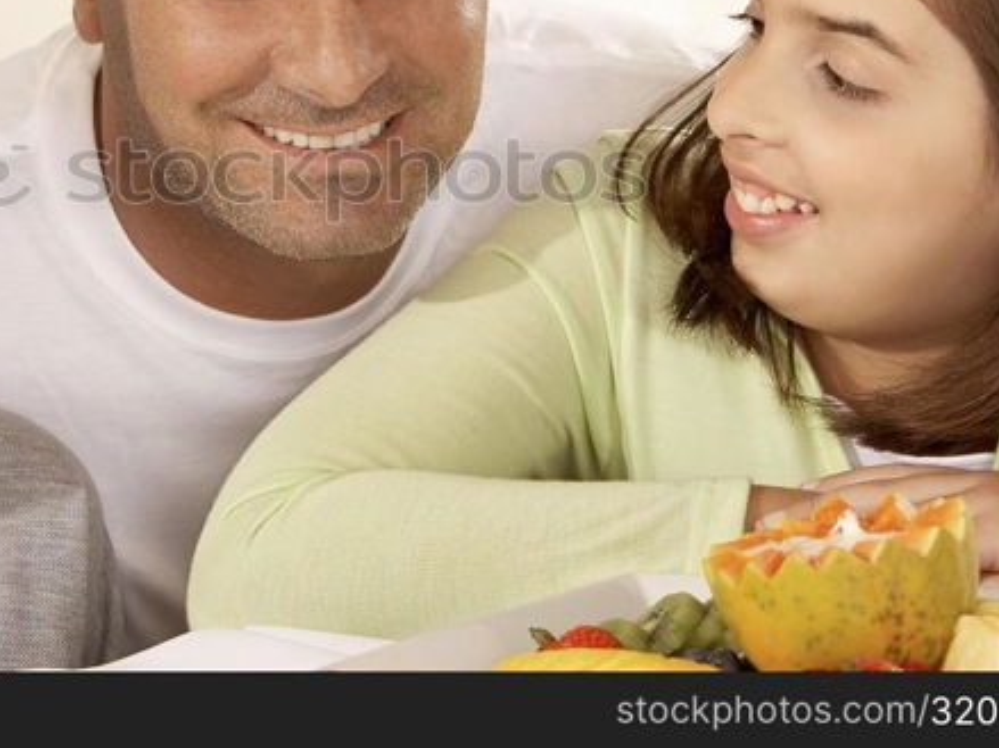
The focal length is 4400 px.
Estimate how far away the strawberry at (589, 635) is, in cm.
123.5
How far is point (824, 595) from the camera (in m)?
1.22
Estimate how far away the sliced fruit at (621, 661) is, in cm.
121.3
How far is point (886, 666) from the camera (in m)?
1.21
